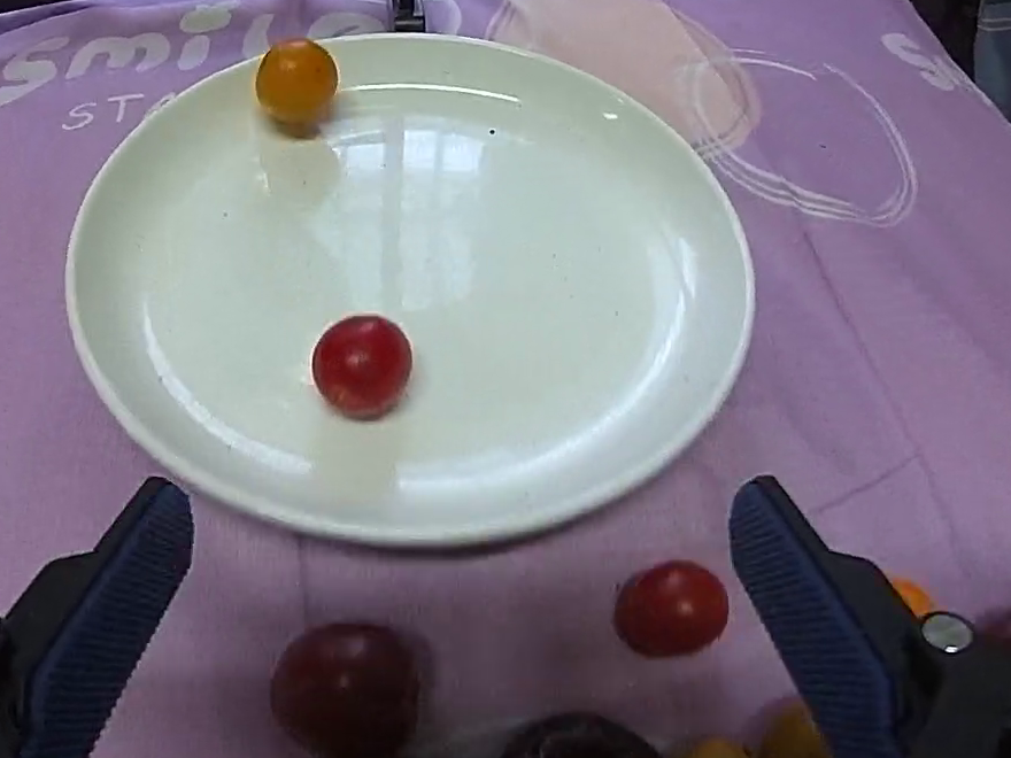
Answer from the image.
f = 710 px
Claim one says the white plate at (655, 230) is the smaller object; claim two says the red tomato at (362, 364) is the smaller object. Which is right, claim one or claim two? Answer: Claim two
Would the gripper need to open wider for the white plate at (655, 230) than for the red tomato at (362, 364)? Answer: Yes
